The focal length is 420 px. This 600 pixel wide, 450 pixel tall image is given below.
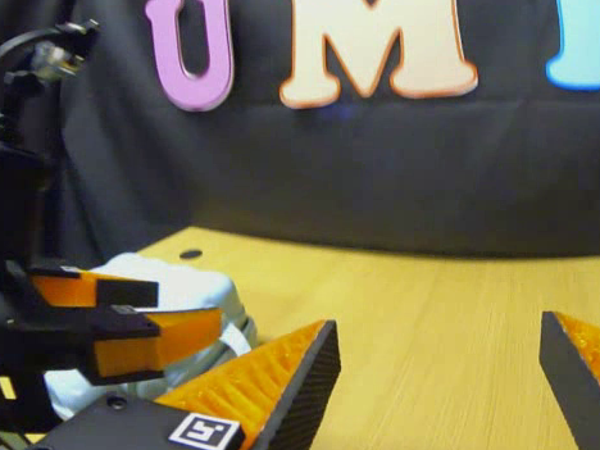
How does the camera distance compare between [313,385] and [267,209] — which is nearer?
[313,385]

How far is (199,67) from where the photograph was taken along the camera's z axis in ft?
2.623

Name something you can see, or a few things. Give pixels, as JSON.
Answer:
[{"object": "suitcase", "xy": [159, 269]}]

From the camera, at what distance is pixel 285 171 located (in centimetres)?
81.4

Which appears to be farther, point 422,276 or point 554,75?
point 422,276

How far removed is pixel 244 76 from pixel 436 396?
2.313 feet

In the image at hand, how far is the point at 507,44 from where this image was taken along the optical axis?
1.789 ft

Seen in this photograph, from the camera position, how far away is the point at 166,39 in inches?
32.21

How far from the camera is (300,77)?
714 mm

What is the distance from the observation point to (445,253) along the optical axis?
0.749m

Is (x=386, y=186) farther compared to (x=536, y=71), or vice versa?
(x=386, y=186)

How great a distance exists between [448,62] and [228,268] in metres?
0.606

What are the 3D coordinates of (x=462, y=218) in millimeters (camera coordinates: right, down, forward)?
(289, -8, 698)

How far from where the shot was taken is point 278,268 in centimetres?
80.3

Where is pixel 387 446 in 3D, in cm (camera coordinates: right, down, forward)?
(6.5, 27.1, 37.2)

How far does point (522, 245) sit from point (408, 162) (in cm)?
27.7

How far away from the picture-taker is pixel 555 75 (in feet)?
1.712

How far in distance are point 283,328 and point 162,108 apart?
0.618 meters
